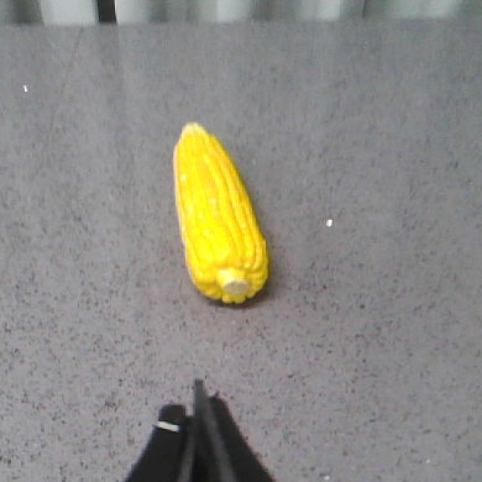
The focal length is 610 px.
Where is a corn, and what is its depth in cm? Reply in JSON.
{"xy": [226, 253], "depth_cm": 35.9}
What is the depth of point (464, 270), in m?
0.402
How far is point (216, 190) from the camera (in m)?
0.394
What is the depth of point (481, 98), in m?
0.543
